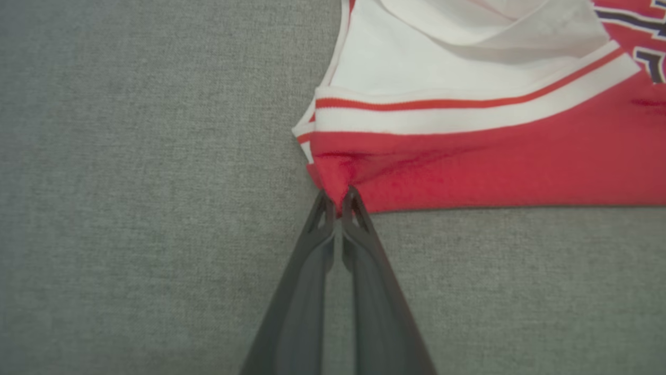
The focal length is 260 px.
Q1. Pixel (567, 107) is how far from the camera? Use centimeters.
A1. About 11.9 centimeters from the camera.

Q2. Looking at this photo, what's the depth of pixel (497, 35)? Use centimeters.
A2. 11.9 centimeters from the camera.

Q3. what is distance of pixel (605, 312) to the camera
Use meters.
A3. 0.111 meters or so.

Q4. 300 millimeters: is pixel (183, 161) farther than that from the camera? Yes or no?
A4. no

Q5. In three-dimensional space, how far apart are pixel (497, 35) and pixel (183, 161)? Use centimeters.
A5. They're about 15.8 centimeters apart.

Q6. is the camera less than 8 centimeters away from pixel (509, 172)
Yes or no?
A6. no

